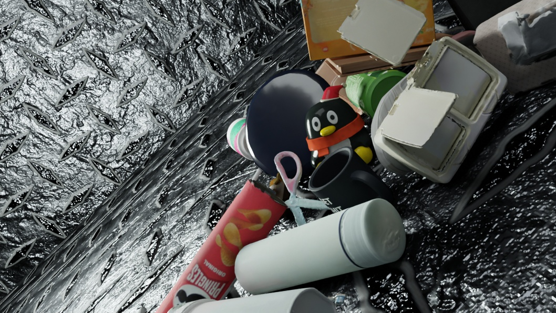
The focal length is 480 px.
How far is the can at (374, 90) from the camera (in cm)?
76.3
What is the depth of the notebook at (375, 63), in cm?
77.7
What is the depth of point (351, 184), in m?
0.54
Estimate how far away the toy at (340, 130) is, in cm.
72.8
